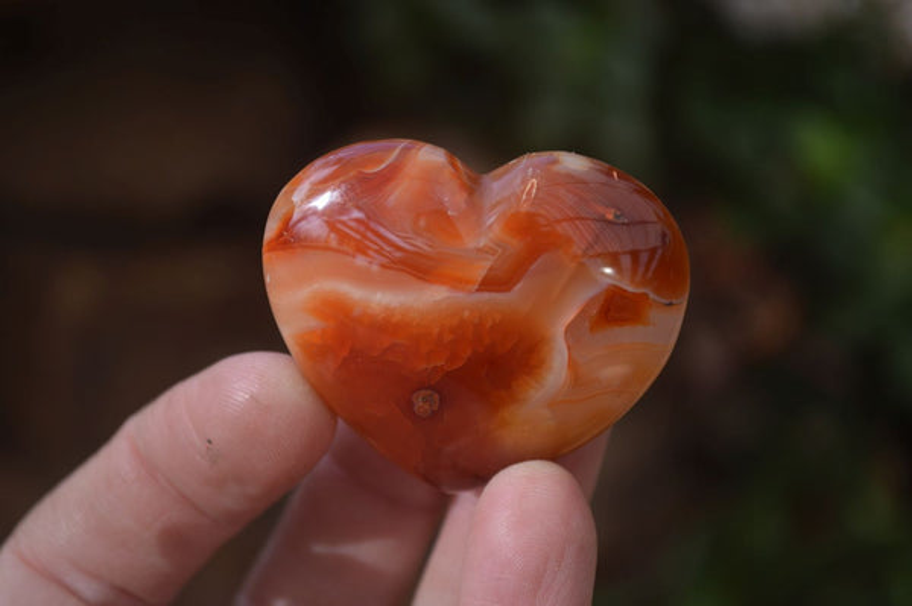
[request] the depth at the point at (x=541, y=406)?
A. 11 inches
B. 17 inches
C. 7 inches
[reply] C
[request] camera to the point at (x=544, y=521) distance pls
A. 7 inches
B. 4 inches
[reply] A
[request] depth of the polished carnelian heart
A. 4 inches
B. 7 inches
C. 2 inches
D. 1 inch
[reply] B
